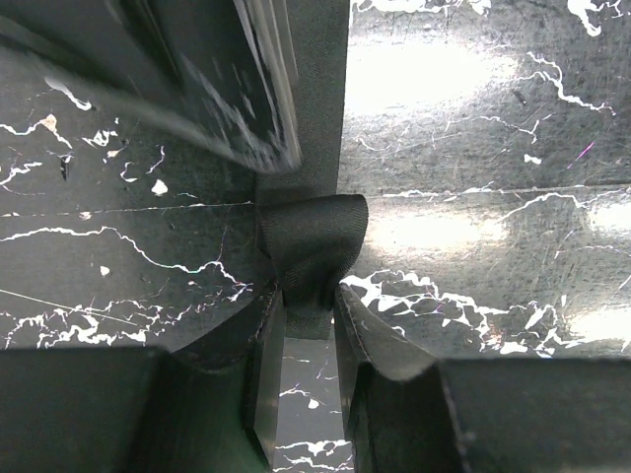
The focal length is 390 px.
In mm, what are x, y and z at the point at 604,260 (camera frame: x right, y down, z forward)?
(144, 10, 190)

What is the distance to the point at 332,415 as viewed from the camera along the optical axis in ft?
0.693

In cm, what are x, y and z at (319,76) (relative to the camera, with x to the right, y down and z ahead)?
(0.1, -6.6, 15.4)

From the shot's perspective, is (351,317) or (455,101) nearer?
(351,317)

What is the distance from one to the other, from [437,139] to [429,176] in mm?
16

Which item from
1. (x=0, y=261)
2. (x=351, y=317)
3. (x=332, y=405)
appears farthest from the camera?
(x=332, y=405)

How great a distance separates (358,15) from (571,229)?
0.457 ft

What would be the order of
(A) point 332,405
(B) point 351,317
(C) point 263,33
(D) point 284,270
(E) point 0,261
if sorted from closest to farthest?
1. (C) point 263,33
2. (B) point 351,317
3. (D) point 284,270
4. (E) point 0,261
5. (A) point 332,405

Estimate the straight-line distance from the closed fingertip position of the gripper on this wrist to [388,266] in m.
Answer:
0.051

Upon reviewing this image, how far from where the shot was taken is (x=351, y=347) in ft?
0.309

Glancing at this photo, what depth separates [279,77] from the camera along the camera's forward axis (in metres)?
0.084

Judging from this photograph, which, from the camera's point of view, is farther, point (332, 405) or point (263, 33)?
point (332, 405)

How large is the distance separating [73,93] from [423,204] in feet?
0.505

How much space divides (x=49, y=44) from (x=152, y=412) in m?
0.077

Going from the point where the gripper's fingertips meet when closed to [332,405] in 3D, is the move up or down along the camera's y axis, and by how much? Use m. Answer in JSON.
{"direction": "down", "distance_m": 0.071}

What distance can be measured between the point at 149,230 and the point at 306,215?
76mm

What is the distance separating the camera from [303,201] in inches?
5.88

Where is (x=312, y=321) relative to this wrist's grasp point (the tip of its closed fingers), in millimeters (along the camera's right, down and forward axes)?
(0, 16, 19)

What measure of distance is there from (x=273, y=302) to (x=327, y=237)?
0.039 meters

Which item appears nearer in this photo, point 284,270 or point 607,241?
point 284,270

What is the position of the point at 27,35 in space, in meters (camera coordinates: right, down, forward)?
(-0.055, -0.039, 0.073)

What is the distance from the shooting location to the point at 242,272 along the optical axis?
7.12 inches

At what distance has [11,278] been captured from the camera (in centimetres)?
17.6

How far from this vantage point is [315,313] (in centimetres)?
16.5

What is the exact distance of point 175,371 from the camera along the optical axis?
40 millimetres

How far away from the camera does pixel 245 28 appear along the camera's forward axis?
0.242 feet

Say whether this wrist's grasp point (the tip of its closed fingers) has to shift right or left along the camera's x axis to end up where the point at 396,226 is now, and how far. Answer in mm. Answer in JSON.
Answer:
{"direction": "right", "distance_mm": 39}
